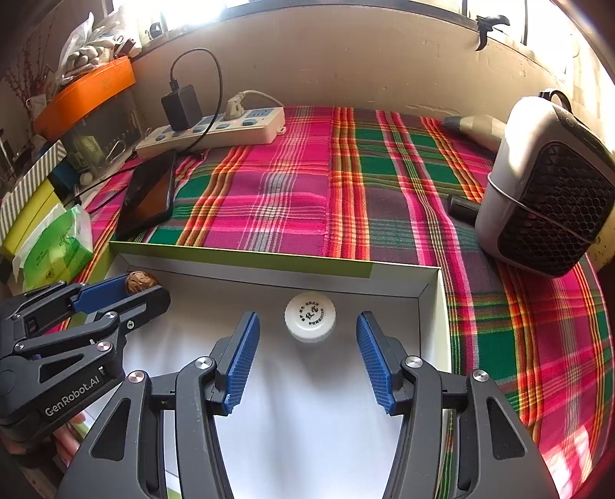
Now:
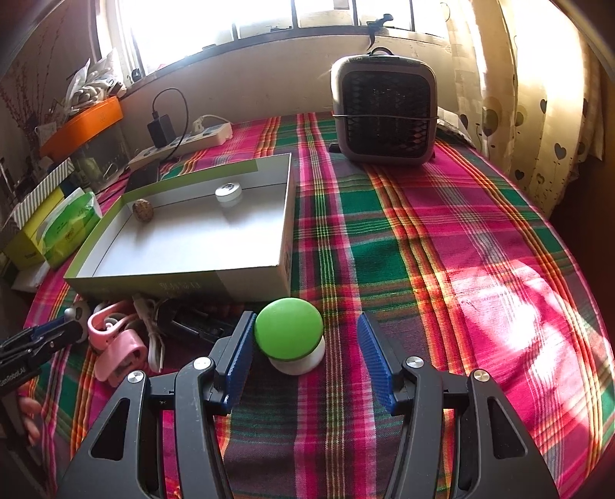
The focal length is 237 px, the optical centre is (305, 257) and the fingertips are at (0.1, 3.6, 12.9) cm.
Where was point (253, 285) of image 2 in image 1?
out of view
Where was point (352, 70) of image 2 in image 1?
[555, 135]
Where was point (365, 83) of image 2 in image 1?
[561, 166]
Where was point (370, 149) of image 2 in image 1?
[522, 256]
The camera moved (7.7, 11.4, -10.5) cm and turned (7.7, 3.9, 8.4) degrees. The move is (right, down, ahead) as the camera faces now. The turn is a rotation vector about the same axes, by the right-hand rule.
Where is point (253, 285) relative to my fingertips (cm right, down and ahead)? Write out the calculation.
Match in image 1: out of view, so can't triangulate
Depth: about 13.6 cm
Right of the camera = (x - centre x) * depth / focal length = (253 - 305) * 13.6 / 237 = -3.0 cm
Down from the camera = (y - centre y) * depth / focal length = (285 - 257) * 13.6 / 237 = 1.6 cm
From the fingertips = (right, down, depth) - fingertips = (-3.0, 1.6, 13.6) - (0.1, 3.6, 12.9) = (-3.1, -2.0, 0.7) cm
Would closing now pinch that exact spot? maybe
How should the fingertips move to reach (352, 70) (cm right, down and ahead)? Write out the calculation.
Match in image 1: (555, 135)
Lens distortion: too large to triangulate
Depth: about 17.9 cm
Right of the camera: about 4.7 cm
Down from the camera: about -18.9 cm
From the fingertips = (right, down, depth) - fingertips = (4.7, -18.9, 17.9) - (0.1, 3.6, 12.9) = (4.6, -22.5, 5.0) cm
Would closing now pinch that exact spot? no
